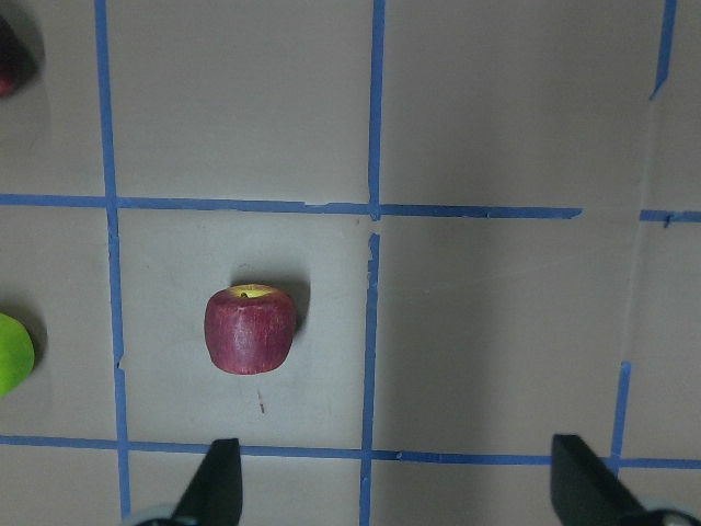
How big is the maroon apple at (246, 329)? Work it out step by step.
True size ≈ 7.4 cm
Edges: (204, 329), (295, 329)
Size in pixels = 295 - 204 = 91 px
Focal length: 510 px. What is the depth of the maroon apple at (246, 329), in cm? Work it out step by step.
Distance from the camera = focal length × true size / size in pixels = 510 × 7.4 / 91 = 41.5 cm
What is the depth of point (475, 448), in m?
0.494
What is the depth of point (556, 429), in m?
0.489
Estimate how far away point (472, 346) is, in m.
0.477
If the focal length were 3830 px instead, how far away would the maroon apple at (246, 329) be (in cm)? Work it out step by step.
Distance from the camera = focal length × true size / size in pixels = 3830 × 7.4 / 91 = 311.5 cm
